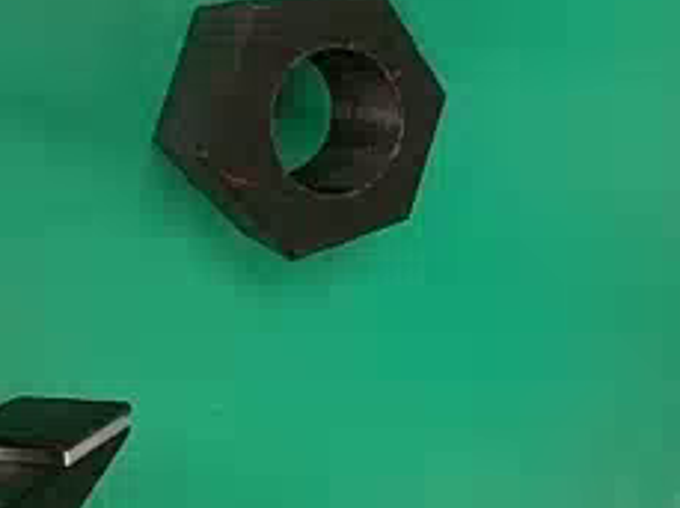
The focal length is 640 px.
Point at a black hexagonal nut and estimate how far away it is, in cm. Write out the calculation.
Location: (304, 209)
Edges: (176, 76), (429, 152)
Size in the image = sqrt((429 - 176)^2 + (152 - 76)^2) = 264 px
Actual size: about 9.2 cm
Depth = focal length * actual size / size in the image = 640 * 9.2 / 264 = 22.3 cm
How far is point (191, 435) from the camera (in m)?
0.26
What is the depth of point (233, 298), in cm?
25.8
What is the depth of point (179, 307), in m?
0.24
